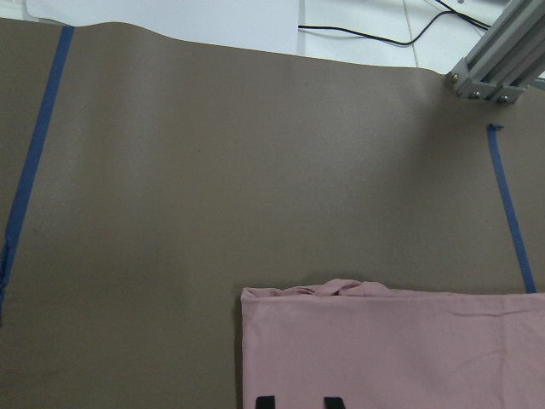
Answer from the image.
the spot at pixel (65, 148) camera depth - 30.2 centimetres.
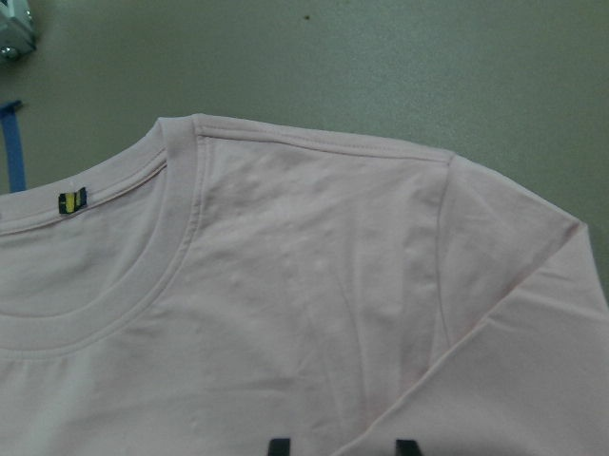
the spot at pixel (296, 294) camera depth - 20.6 centimetres.
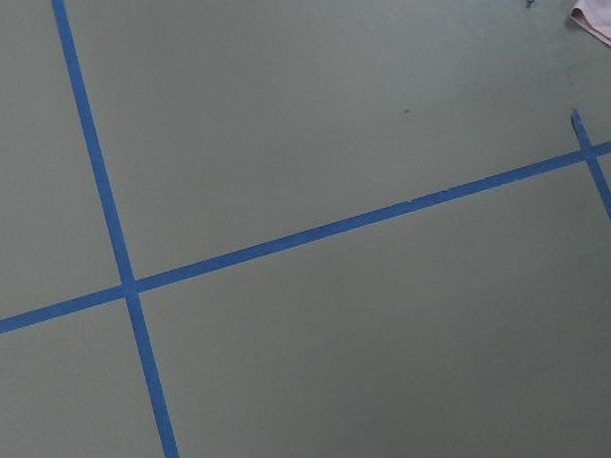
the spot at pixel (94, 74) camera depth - 51.3 centimetres.
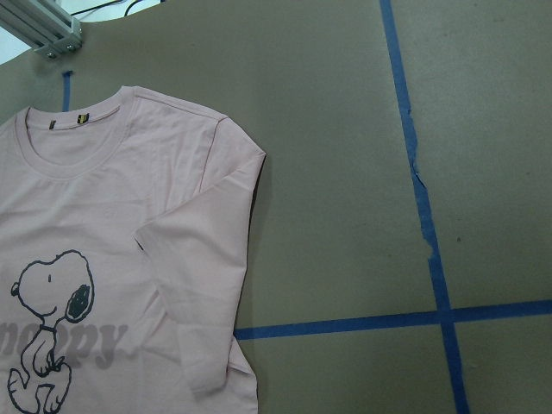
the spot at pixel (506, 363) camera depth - 28.7 centimetres.
